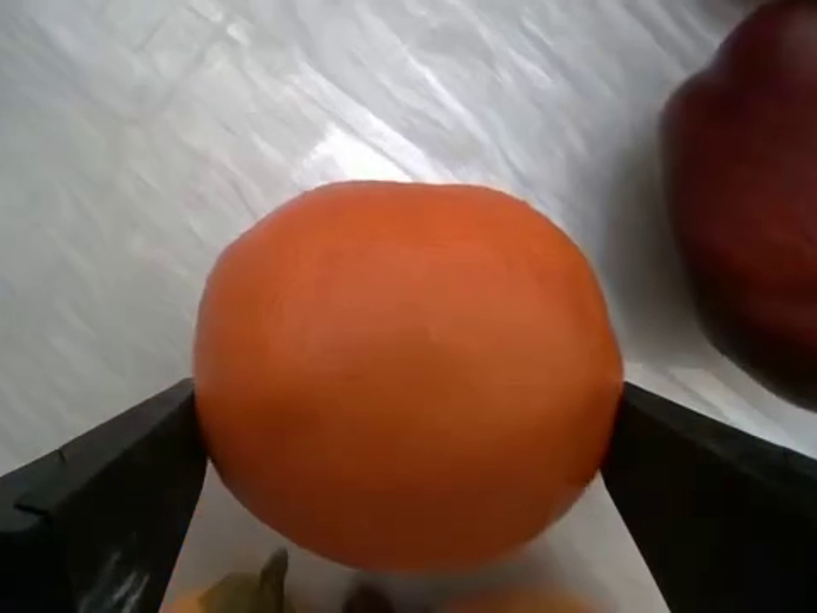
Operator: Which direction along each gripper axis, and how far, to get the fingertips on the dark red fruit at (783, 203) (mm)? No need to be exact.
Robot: 66 right / 40 up / 0 forward
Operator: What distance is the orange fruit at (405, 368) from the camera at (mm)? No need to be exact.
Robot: 80
